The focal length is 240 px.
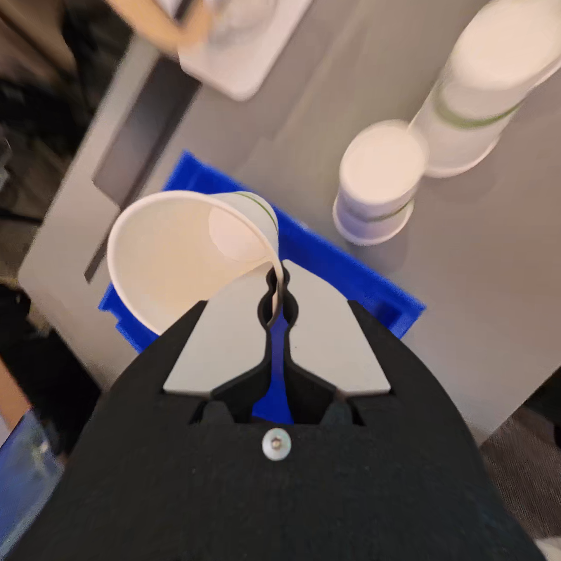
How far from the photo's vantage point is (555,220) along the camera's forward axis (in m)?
0.241

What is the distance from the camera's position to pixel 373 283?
0.215 meters

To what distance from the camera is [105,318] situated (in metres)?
0.417

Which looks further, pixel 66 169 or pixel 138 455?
pixel 66 169

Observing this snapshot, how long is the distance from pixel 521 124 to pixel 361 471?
1.233 feet

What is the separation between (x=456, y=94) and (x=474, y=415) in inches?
12.23

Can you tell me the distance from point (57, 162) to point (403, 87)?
2160 millimetres

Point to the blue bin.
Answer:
[349,267]

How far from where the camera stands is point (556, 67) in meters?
0.240

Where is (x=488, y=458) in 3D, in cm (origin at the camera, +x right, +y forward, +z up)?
(75.2, 84.9, -64.4)

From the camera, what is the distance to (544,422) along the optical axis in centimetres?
81.4

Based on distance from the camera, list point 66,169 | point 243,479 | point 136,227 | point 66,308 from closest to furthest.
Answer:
point 243,479 < point 136,227 < point 66,308 < point 66,169

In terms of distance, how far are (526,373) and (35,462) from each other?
566 millimetres

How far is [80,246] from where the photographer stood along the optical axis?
1.451ft

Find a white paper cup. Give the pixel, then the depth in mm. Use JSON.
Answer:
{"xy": [182, 258], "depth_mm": 144}

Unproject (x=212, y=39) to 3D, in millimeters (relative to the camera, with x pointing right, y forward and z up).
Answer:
(-103, 357, 365)

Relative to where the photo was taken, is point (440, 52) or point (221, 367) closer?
point (221, 367)

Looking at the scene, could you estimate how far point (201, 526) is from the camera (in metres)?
0.039

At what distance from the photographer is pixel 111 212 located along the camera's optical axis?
1.385 ft
